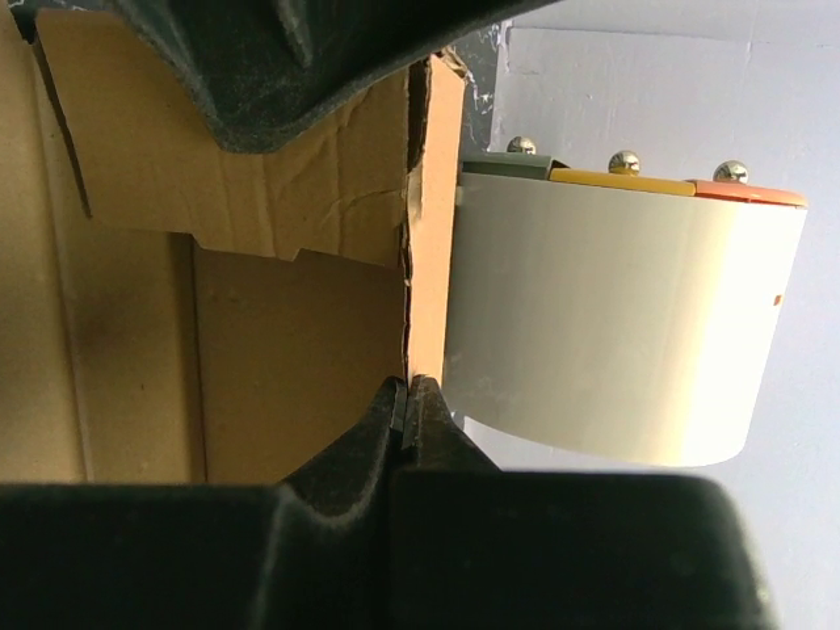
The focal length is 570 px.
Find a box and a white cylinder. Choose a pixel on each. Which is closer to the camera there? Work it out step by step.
Box: at (110, 353), depth ~ 16.4 cm
White cylinder: at (616, 289), depth ~ 32.8 cm
Depths: 16.4 < 32.8
Answer: box
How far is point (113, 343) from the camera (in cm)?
16.4
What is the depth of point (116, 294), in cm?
16.2
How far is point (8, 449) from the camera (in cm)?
13.9
